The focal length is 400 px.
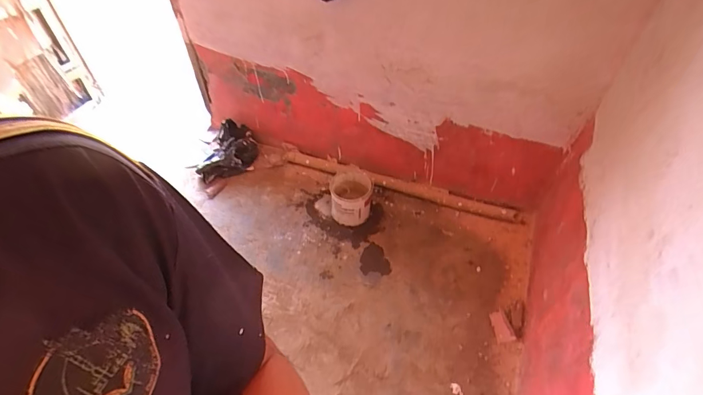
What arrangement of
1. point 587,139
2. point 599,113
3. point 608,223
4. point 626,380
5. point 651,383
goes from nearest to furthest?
point 651,383
point 626,380
point 608,223
point 599,113
point 587,139

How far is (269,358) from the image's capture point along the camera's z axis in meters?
0.376

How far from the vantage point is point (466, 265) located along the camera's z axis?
5.864 feet

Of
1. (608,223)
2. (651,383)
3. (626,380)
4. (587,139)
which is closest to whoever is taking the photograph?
(651,383)

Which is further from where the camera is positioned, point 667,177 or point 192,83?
point 192,83

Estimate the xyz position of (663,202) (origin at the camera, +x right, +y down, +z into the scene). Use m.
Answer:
(0.635, 0.011, 0.810)

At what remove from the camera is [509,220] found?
1.901 m

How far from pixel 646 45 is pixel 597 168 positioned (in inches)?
16.27

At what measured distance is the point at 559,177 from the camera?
5.729 ft

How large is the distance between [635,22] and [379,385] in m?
1.480

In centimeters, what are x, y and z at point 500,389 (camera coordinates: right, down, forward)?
(53.8, 69.3, 143.9)

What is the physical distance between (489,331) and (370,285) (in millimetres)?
506

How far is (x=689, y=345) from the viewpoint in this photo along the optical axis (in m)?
0.620

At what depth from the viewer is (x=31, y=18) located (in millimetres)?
1819

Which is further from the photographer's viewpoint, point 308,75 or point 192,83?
point 192,83

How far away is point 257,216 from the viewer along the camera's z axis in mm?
1872

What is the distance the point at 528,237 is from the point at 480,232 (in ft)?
0.712

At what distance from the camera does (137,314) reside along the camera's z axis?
0.204 m

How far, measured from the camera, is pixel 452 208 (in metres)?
1.981

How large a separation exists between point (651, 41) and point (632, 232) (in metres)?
0.702

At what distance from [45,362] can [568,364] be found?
4.020 feet

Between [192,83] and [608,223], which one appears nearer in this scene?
[608,223]

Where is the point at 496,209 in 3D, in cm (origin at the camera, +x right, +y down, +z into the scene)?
(70.2, 6.0, 193.4)
